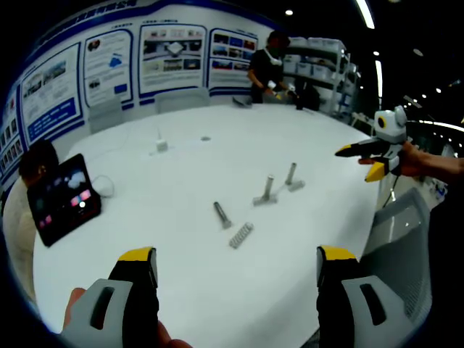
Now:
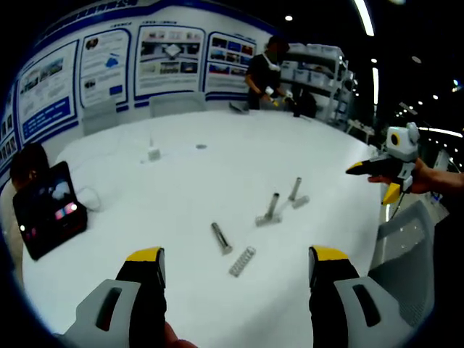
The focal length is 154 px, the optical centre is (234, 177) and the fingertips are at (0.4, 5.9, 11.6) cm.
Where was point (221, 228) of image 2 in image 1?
[222, 207]
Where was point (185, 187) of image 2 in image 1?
[191, 174]
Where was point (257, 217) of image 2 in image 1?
[254, 198]
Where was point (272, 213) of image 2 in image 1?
[268, 194]
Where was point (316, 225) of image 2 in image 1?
[312, 208]
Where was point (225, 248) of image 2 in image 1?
[225, 222]
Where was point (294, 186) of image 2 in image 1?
[290, 171]
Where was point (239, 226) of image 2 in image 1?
[238, 205]
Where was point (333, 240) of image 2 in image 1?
[329, 221]
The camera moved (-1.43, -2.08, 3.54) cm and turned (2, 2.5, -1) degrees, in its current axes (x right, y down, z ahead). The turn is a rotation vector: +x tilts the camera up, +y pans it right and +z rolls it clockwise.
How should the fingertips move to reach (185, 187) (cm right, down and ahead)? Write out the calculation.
In image 1: (191, 174)
Lens distortion: small
Without the rotation = (191, 174) rotated by (-2, -2.5, 1) degrees = (184, 179)
Disparity in y = 179 − 187 = -8 px, too small to triangulate
Depth ≈ 33.9 cm
Right of the camera ≈ -11.0 cm
Down from the camera ≈ 2.2 cm
Offset = (right, down, depth) − fingertips = (-11.0, 2.2, 33.9) − (0.4, 5.9, 11.6) = (-11.4, -3.7, 22.3) cm
Would the fingertips close on that exact spot? no
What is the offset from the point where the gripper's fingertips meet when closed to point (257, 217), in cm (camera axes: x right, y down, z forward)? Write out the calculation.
In image 1: (254, 198)
Lens distortion: too large to triangulate
Depth ≈ 27.9 cm
Right of the camera ≈ 4.2 cm
Down from the camera ≈ 7.5 cm
Offset = (right, down, depth) − fingertips = (4.2, 7.5, 27.9) − (0.4, 5.9, 11.6) = (3.8, 1.6, 16.3) cm
Would the fingertips close on that exact spot? no
